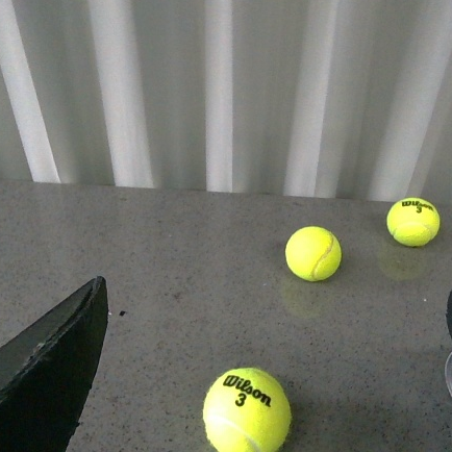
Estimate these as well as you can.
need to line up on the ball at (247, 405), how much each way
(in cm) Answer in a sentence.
Move 0.0 cm to the left and 20.8 cm down.
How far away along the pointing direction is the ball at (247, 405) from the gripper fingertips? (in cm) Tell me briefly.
11.3 cm more.
